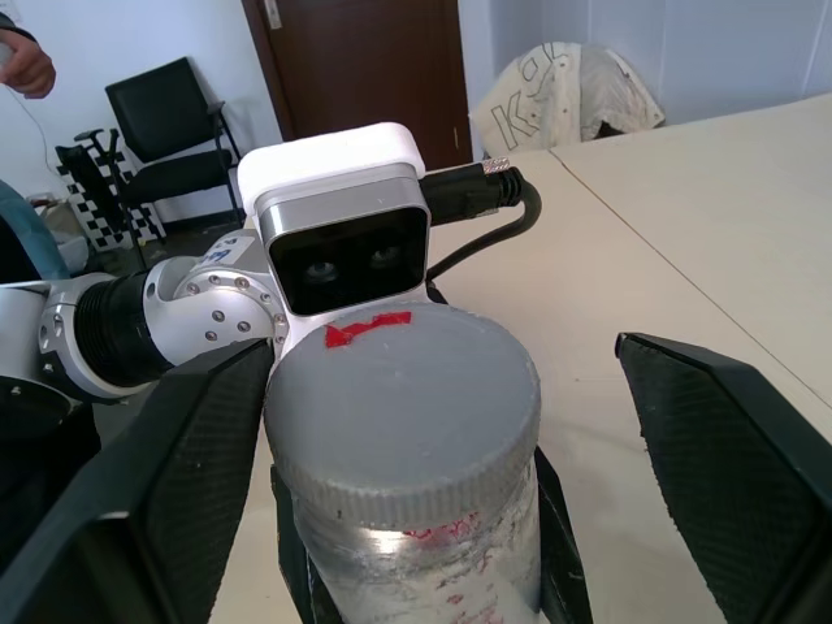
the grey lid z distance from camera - 7.7 cm
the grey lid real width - 4.5 cm
